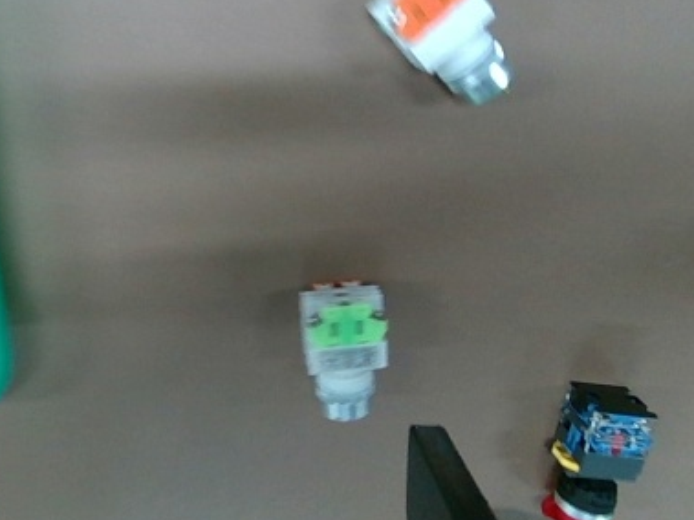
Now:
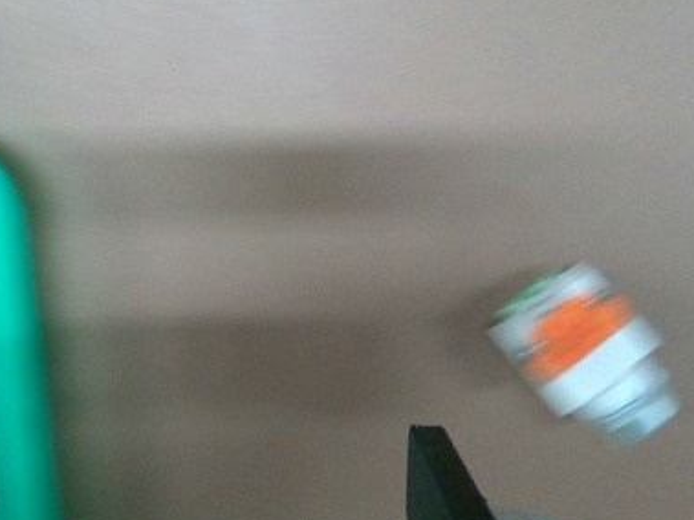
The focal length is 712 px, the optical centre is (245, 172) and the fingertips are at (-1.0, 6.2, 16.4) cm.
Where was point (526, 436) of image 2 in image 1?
[399, 113]
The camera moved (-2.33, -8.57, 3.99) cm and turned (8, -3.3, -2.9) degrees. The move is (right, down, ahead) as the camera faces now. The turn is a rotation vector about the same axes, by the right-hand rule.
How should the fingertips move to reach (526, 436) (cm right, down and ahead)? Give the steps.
In image 1: (399, 113)
Lens distortion: small
Without the rotation = (399, 113) rotated by (-8, 3.3, 2.9) degrees = (443, 221)
Shift in y = 221 - 436 = -215 px
Pixels from centre = 221 - 172 = 49 px
Depth = (focal length · move down - pixels from centre · move ahead) / shift = (712 · (-8.57) - 49 · 3.99) / (-215) = (-6101.84 - 195.51) / (-215) = -6297.35 / (-215) = 29.3 cm
Right of the camera ≈ 11.7 cm
Down from the camera ≈ 11.0 cm
Offset = (right, down, depth) - fingertips = (11.7, 11.0, 29.3) - (-1.0, 6.2, 16.4) = (12.7, 4.8, 12.9) cm
Between the fingers? no
